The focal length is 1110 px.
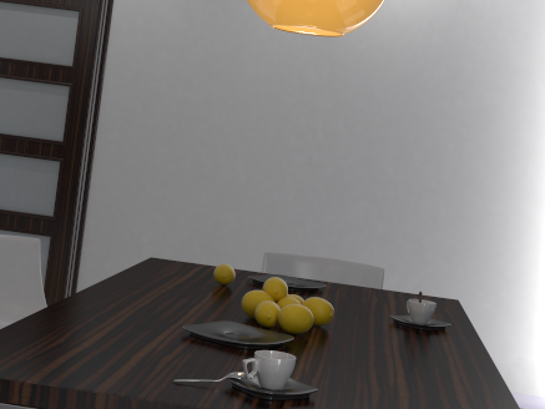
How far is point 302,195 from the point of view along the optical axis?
6.43 metres

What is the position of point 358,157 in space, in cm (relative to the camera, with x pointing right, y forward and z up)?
(50, 639, 27)

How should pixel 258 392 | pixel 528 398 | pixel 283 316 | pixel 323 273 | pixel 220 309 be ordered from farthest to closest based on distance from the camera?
pixel 528 398 > pixel 323 273 > pixel 220 309 > pixel 283 316 > pixel 258 392

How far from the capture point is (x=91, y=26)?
6517mm

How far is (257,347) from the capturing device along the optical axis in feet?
8.45

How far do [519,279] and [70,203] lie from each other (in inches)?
105

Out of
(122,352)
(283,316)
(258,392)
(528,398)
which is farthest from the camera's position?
(528,398)

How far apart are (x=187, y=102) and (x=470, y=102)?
1.64 meters

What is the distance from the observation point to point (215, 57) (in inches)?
253

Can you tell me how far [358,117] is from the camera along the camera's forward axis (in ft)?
20.9

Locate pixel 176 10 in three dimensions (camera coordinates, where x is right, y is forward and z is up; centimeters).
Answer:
(-56, 645, 114)

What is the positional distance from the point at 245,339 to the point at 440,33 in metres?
4.05

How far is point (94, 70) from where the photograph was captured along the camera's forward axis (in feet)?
21.3

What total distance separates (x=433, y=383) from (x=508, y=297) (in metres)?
4.04

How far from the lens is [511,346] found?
6363 millimetres

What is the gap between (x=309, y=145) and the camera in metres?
6.41

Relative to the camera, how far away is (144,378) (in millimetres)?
2142

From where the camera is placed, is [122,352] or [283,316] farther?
[283,316]

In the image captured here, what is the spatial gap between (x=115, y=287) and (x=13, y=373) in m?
1.18

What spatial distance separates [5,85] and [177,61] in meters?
1.05

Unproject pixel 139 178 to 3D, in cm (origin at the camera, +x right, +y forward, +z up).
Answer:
(-78, 651, 15)

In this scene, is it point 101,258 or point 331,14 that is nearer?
point 331,14

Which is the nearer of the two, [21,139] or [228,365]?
[228,365]
